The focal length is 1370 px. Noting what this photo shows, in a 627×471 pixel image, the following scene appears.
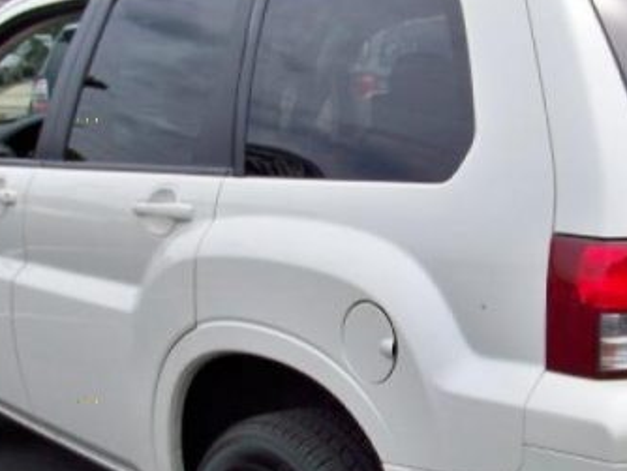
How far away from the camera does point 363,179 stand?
3050 mm

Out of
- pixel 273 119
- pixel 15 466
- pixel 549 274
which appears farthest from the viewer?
pixel 15 466

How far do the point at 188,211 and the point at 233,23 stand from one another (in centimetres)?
51

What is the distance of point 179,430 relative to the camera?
3648mm

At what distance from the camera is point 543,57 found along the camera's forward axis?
2737mm

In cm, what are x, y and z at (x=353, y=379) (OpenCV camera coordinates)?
(9, 31, 291)

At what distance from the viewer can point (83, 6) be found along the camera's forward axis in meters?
4.36

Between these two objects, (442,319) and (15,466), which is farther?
(15,466)

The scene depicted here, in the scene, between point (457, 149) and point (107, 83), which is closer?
point (457, 149)

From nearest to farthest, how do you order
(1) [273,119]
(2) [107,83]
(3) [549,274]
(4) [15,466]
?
(3) [549,274] < (1) [273,119] < (2) [107,83] < (4) [15,466]

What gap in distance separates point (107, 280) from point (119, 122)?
1.50 ft

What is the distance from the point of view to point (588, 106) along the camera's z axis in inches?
104

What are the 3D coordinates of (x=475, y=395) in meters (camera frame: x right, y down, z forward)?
(0.32, 0.31, 2.65)

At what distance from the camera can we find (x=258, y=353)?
3.20m

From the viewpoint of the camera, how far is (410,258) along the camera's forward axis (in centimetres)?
284

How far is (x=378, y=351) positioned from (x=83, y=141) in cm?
157

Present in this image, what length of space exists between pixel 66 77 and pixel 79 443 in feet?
3.64

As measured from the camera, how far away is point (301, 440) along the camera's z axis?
3.08m

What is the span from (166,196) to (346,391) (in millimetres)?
929

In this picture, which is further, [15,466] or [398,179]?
[15,466]

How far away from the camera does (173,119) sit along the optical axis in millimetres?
3750

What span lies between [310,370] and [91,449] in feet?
4.32

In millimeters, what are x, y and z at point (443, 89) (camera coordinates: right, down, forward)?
(280, -314, 2942)
